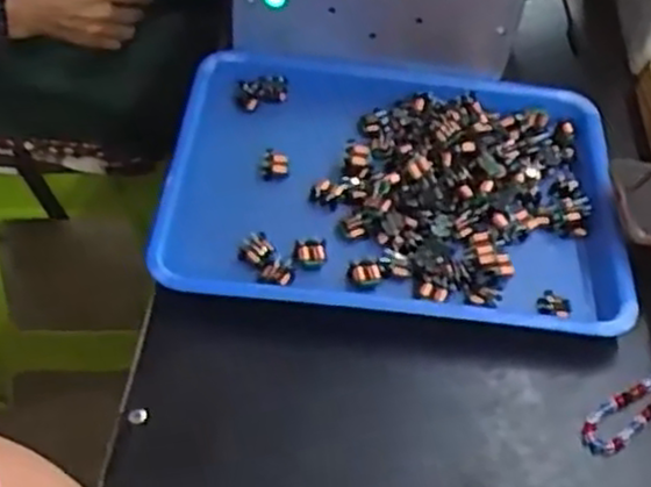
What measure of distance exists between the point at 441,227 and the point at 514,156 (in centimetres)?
9.9

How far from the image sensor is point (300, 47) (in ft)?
2.34

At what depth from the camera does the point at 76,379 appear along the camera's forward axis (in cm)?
119.5

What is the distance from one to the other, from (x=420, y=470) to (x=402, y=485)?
0.01m

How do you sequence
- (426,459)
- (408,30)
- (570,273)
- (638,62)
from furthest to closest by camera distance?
(638,62), (408,30), (570,273), (426,459)

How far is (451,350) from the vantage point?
0.57m

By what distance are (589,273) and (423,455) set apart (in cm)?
20.2

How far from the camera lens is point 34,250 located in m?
1.51

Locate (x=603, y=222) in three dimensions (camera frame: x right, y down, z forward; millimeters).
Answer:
(213, -16, 645)

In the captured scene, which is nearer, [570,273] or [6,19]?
[570,273]

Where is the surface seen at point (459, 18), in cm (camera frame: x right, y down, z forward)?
(10.7, -18.0, 67.7)

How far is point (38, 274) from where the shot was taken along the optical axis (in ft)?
4.96

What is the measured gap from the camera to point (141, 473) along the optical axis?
510 millimetres

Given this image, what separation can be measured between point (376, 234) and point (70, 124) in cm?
45.2

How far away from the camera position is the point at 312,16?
689 millimetres

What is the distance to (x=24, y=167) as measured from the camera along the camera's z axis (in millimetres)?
973

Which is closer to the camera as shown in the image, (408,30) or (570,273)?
(570,273)

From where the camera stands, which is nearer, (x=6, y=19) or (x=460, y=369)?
(x=460, y=369)

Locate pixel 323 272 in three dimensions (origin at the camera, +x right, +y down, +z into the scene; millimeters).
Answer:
(-1, 20, 596)

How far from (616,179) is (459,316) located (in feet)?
0.53

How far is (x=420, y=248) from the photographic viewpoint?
1.996 feet

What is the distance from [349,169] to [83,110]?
37.3 cm

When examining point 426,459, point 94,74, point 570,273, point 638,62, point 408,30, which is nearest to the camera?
point 426,459
